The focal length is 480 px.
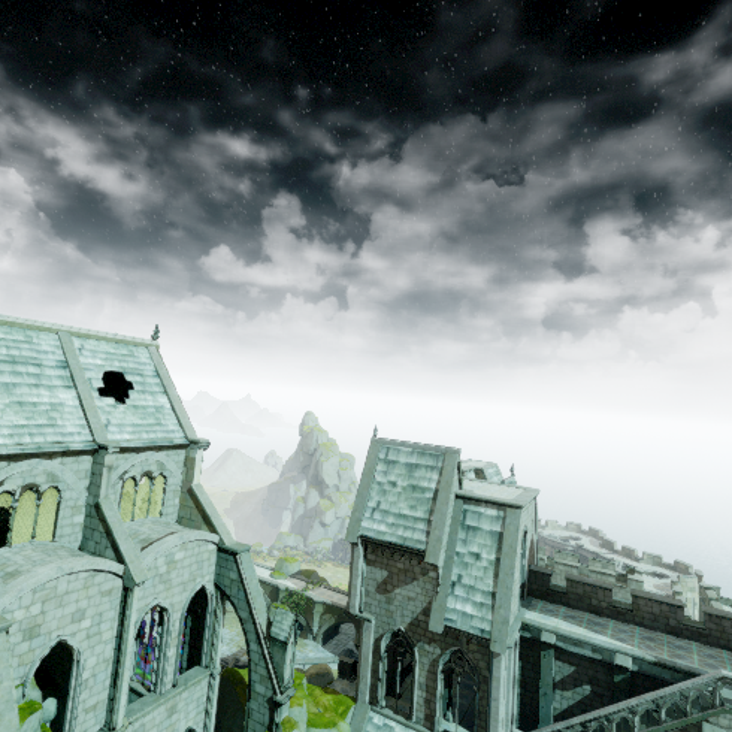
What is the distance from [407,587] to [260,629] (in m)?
7.92

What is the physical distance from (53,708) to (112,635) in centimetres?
1651

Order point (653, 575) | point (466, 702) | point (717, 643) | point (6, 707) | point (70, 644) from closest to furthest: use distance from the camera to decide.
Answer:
point (6, 707)
point (70, 644)
point (717, 643)
point (466, 702)
point (653, 575)

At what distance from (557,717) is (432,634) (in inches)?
290

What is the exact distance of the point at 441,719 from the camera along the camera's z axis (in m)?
25.4

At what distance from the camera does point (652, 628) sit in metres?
27.5

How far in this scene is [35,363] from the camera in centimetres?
2278

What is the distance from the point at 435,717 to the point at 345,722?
4.64 metres

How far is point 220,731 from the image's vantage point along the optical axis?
2595cm

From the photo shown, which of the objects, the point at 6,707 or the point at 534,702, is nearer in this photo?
the point at 6,707

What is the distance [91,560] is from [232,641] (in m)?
42.7

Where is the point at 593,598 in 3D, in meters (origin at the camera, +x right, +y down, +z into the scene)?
(12.75, 13.15, 28.77)

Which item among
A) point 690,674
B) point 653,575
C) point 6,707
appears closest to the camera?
point 6,707

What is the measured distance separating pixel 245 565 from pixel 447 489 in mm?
11539

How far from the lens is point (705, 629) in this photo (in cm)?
2646

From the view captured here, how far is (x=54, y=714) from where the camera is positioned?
3013cm

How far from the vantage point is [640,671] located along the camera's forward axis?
79.7 ft

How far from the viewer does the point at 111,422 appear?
24274mm

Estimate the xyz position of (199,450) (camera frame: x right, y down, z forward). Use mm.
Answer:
(-9803, 4959, 27558)

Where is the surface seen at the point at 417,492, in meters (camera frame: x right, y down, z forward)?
(2.80, 7.17, 27.80)

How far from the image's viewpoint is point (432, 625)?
25.4m

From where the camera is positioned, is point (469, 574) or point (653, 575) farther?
point (653, 575)
